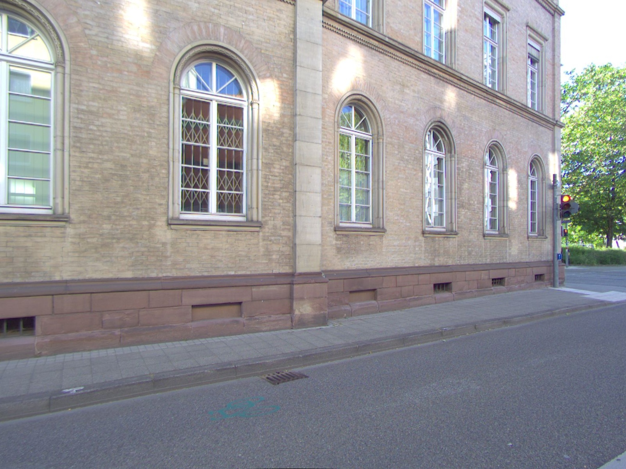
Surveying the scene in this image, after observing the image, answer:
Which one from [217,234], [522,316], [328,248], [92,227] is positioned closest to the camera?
[92,227]

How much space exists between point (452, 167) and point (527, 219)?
5892 mm

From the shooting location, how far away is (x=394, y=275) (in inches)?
353

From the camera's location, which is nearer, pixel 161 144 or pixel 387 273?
pixel 161 144

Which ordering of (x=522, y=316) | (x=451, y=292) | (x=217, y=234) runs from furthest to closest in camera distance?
(x=451, y=292), (x=522, y=316), (x=217, y=234)

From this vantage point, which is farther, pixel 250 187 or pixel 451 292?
pixel 451 292

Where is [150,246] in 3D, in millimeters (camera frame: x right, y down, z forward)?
(-2470, 177, 5730)

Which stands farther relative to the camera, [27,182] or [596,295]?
[596,295]

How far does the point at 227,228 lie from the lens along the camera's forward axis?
6.35 meters

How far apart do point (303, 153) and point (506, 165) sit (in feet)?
28.7

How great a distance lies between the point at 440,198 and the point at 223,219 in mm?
6810

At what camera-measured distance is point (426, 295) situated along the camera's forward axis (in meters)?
9.68

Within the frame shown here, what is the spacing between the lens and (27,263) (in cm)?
494

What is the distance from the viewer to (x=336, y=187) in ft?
27.3

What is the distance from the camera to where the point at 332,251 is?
7.88m

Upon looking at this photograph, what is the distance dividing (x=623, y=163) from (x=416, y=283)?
29.7m

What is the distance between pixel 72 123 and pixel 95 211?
3.96 feet

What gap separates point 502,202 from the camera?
12.6 meters

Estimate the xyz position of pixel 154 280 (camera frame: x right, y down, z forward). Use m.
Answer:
(-2.42, 0.67, 5.77)

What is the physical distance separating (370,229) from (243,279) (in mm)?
3380

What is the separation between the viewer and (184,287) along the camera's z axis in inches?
231

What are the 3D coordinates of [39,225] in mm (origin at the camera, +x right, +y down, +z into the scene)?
(-3670, -116, 5019)

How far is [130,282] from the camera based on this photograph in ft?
18.1
